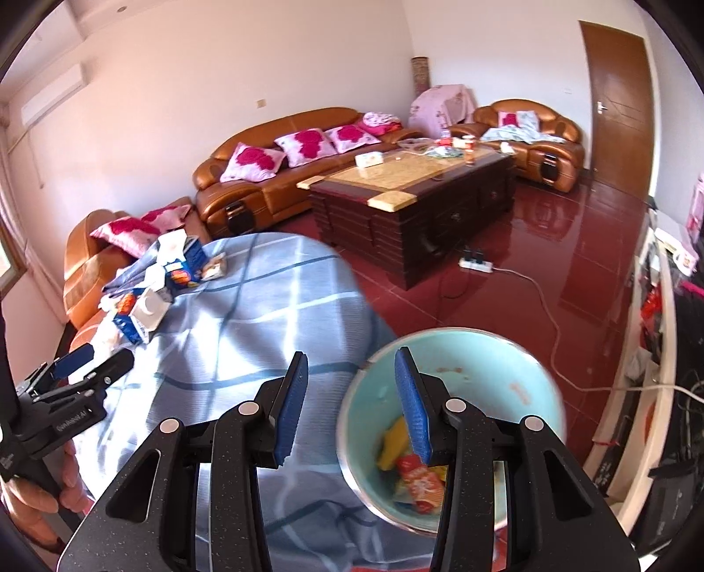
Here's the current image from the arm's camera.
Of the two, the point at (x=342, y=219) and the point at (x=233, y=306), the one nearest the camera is the point at (x=233, y=306).
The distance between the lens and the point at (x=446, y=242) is 1.3 m.
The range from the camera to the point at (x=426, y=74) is 3.1 m.
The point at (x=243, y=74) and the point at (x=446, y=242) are 2.7 m apart.
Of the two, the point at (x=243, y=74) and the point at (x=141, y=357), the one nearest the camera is the point at (x=141, y=357).
